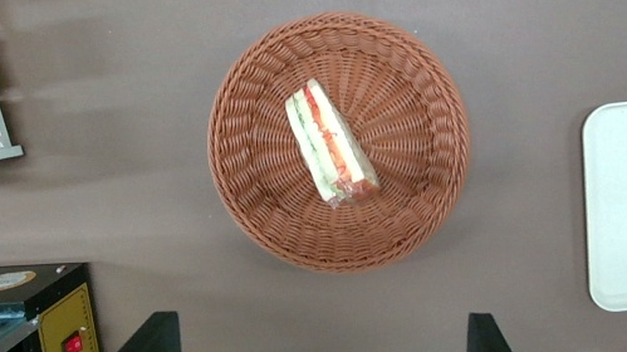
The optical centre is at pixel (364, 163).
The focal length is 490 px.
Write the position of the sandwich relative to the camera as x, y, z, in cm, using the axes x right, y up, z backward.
(-2.2, -0.9, -48.5)
